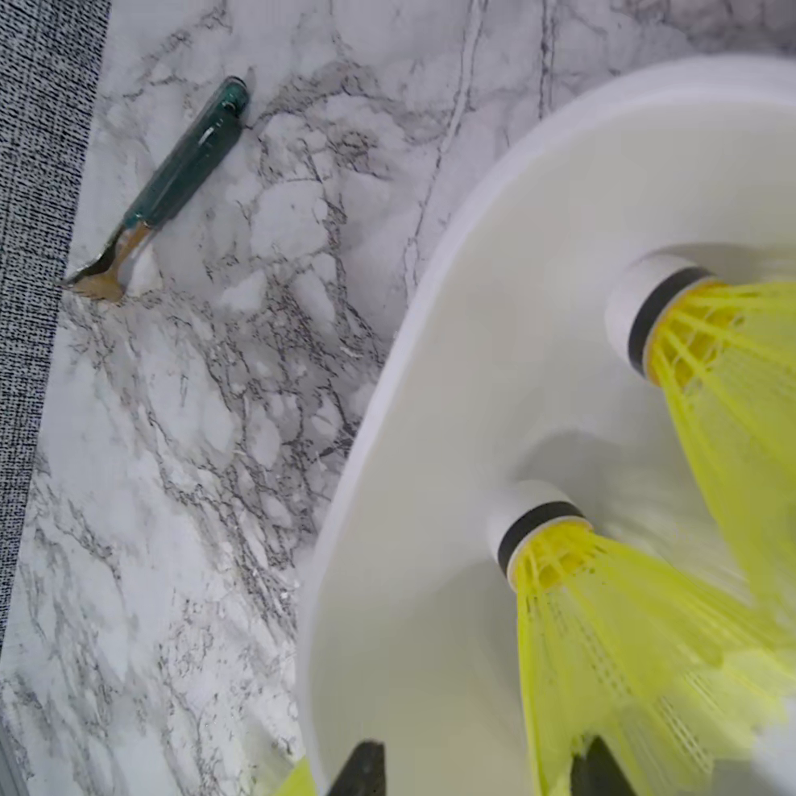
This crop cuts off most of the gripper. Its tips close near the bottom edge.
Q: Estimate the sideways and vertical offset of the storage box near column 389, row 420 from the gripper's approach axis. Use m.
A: Left: 0.020 m, up: 0.042 m.
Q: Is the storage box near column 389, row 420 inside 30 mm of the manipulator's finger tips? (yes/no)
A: No.
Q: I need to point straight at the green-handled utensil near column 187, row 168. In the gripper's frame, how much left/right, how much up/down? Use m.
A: Left: 0.153 m, up: 0.093 m.
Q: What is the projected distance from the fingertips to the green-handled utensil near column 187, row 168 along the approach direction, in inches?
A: About 10.1 in.
